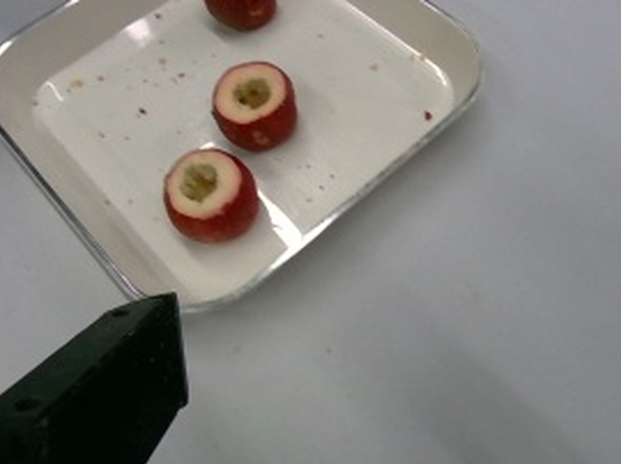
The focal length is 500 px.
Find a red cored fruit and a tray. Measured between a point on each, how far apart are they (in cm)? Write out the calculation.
Red cored fruit: at (254, 99), depth ≈ 18.0 cm
Tray: at (97, 81), depth ≈ 20.5 cm
Offset across the image ≈ 7.2 cm
Depth offset = 20.5 - 18.0 = 2.5 cm
Straight-line distance = √(offset across the image² + depth offset²) = √(7.2² + 2.5²) = 7.6 cm
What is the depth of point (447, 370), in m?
0.156
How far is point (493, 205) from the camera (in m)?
0.178
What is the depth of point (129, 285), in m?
0.160
